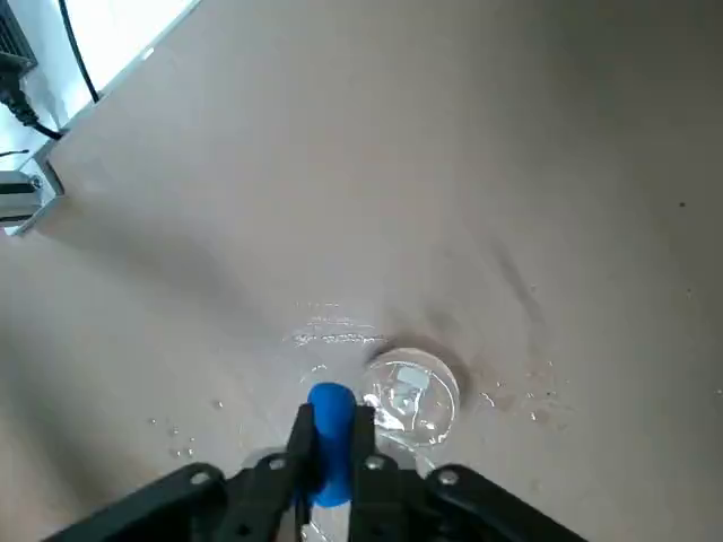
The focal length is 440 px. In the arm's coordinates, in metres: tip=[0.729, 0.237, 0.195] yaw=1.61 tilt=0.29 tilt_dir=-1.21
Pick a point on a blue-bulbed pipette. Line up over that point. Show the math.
Blue-bulbed pipette: at (330, 435)
Going straight down, the gripper lands at: (420, 295)
Gap right in the image ≈ 0.003 m
Gap up in the image ≈ 0.009 m (measured in the arm's xy plane; from this camera angle, the point appears below the landing spot)
Image right, in the arm's axes = (cos(yaw), sin(yaw)) = (cos(1.61), sin(1.61)) = (-0.039, 0.999)
Image up, in the arm's axes = (-sin(yaw), cos(yaw)) = (-0.999, -0.039)
Move = gap right × image right + gap up × image up = 0.003 × (-0.039, 0.999) + 0.009 × (-0.999, -0.039) = (-0.009, 0.003) m
New position = tip + move = (0.729, 0.237) + (-0.009, 0.003) = (0.720, 0.240) m
Distance to move = √((-0.009)² + 0.003²) = 0.009 m
Lined up before moving (within 0.02 m)? 0.009 < 0.02, so yes
